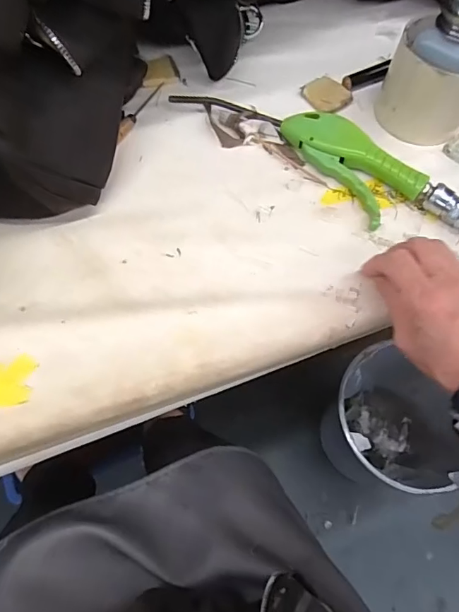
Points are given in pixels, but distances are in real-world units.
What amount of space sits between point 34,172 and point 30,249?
0.190 feet

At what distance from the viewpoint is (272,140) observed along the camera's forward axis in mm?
391

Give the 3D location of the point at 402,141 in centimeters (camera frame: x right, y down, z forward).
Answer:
(15.5, -14.7, 40.5)

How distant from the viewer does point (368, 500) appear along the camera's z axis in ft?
2.96

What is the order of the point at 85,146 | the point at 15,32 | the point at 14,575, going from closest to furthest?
1. the point at 15,32
2. the point at 85,146
3. the point at 14,575

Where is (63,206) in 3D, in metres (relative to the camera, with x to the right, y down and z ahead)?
(-0.124, -0.075, 0.338)

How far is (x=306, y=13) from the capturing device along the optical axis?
0.47 m

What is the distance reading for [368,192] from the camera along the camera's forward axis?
359 millimetres

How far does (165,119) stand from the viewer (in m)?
0.40

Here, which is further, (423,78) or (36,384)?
(423,78)

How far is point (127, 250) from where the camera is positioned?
33.9 centimetres

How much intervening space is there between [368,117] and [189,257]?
0.724 ft

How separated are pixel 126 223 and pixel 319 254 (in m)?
0.15

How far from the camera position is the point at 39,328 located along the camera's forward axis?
307 millimetres

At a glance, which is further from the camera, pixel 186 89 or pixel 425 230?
pixel 186 89

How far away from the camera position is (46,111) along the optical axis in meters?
0.31

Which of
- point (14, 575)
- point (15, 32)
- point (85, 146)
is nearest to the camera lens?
point (15, 32)

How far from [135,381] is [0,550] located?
0.23m

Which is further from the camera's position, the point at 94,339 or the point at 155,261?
the point at 155,261

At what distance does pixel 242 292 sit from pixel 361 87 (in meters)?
0.25

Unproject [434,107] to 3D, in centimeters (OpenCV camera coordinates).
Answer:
(16.7, -16.1, 36.8)

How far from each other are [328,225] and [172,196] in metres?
0.13

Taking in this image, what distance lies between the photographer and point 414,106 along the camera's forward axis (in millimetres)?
375
